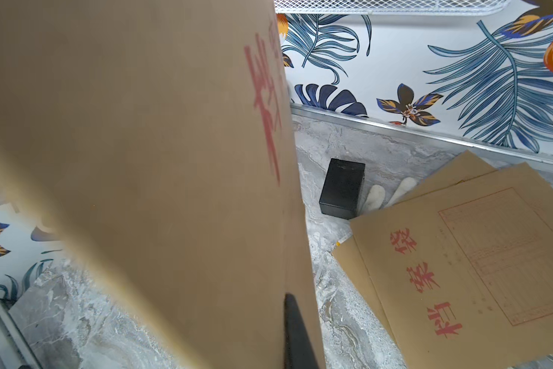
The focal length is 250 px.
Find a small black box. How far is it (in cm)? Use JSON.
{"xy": [345, 172], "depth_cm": 50.2}
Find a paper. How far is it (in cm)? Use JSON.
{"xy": [494, 233], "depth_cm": 41.6}
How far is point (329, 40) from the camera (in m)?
0.541
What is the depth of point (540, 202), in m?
0.426
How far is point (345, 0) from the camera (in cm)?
32.2
